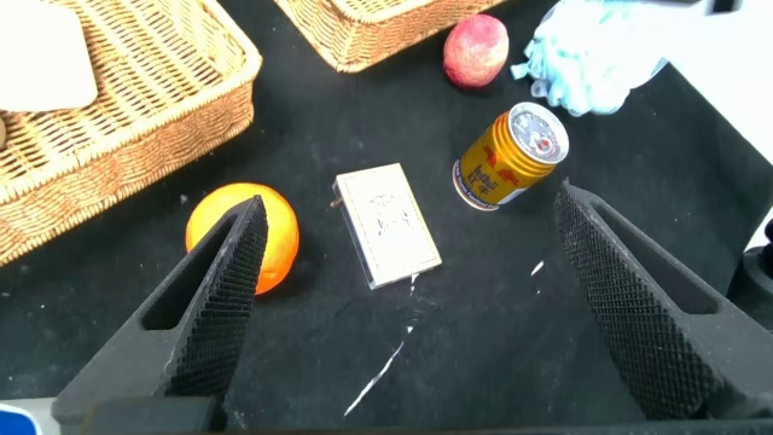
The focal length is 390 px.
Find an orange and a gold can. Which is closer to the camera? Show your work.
Orange: at (283, 242), depth ≈ 24.5 cm
Gold can: at (519, 150), depth ≈ 31.5 cm
Compare the depths: 24.5 < 31.5
Closer: orange
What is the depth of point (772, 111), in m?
0.58
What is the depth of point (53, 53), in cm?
27.0
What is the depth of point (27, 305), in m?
0.24
